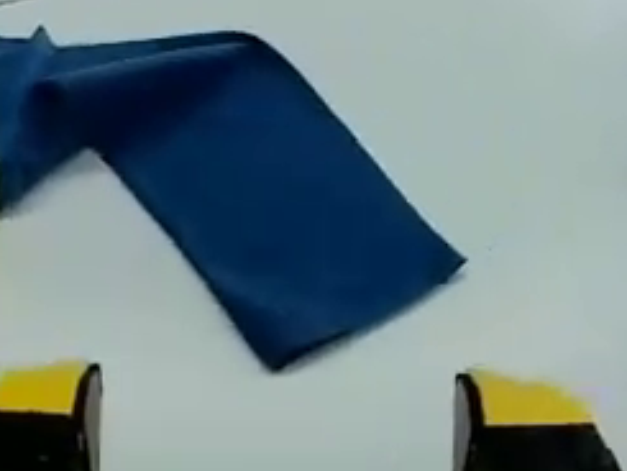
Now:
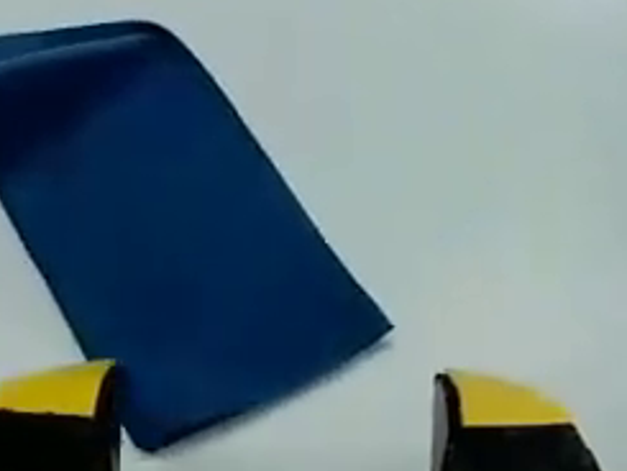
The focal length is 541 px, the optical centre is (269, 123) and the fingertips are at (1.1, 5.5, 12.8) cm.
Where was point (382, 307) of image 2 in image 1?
[456, 250]
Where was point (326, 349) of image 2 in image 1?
[414, 282]
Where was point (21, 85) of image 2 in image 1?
[133, 85]
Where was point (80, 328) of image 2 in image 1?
[214, 280]
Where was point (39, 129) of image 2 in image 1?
[153, 120]
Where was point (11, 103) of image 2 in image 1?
[126, 100]
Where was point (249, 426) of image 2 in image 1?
[352, 345]
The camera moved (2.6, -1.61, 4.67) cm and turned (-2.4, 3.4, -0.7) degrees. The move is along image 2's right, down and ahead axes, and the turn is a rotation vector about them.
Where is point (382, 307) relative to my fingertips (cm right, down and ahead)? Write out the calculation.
Match in image 1: (456, 250)
Lens distortion: large, but it mostly cancels out here
Corrected for the turn = (456, 250) rotated by (2.4, -3.4, 0.7) degrees = (418, 226)
Disparity in y = 226 − 307 = -81 px
Pixels from centre = 226 − 123 = 103 px
Depth = (focal length × move down − pixels from centre × move ahead) / disparity = (541 × (-1.61) − 103 × 4.67) / (-81) = (-871.01 − 481.01) / (-81) = -1352.02 / (-81) = 16.7 cm
Right of the camera ≈ 3.7 cm
Down from the camera ≈ 6.0 cm
From the fingertips = (right, down, depth) − fingertips = (3.7, 6.0, 16.7) − (1.1, 5.5, 12.8) = (2.6, 0.5, 3.9) cm
Between the fingers? no
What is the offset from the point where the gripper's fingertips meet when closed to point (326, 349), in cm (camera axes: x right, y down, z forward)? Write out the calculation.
Match in image 1: (414, 282)
Lens distortion: large, but it mostly cancels out here
Corrected for the turn = (414, 282) rotated by (2.4, -3.4, 0.7) degrees = (377, 257)
Disparity in y = 257 − 349 = -92 px
Pixels from centre = 257 − 123 = 134 px
Depth = (focal length × move down − pixels from centre × move ahead) / disparity = (541 × (-1.61) − 134 × 4.67) / (-92) = (-871.01 − 625.78) / (-92) = -1496.79 / (-92) = 16.3 cm
Right of the camera ≈ 1.8 cm
Down from the camera ≈ 7.3 cm
From the fingertips = (right, down, depth) − fingertips = (1.8, 7.3, 16.3) − (1.1, 5.5, 12.8) = (0.7, 1.8, 3.5) cm
Between the fingers? no
